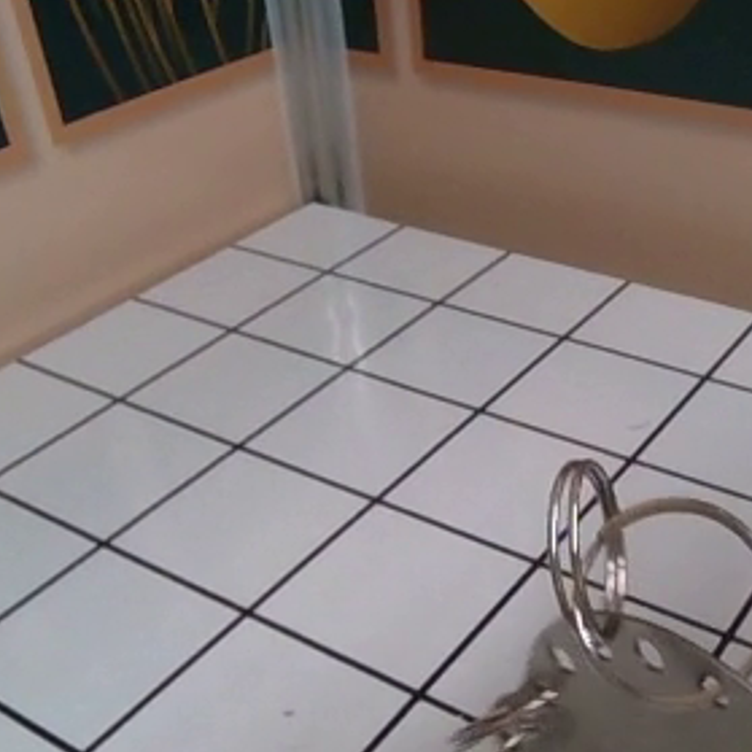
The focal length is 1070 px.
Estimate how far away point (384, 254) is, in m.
0.799
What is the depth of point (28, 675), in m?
0.474
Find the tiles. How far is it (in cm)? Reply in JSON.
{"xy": [144, 656], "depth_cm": 48.1}
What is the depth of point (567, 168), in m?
0.808
